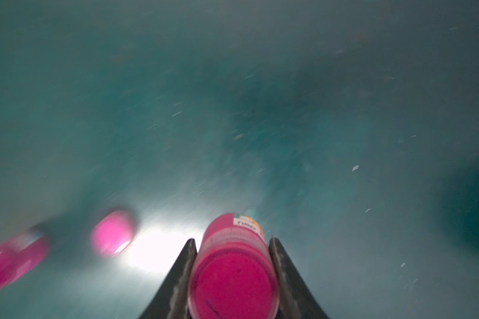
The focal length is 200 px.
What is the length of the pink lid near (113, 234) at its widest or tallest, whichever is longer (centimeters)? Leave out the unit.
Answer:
5.1
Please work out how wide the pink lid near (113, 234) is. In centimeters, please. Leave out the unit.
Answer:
3.3
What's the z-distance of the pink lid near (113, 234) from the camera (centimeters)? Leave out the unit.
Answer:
18.6
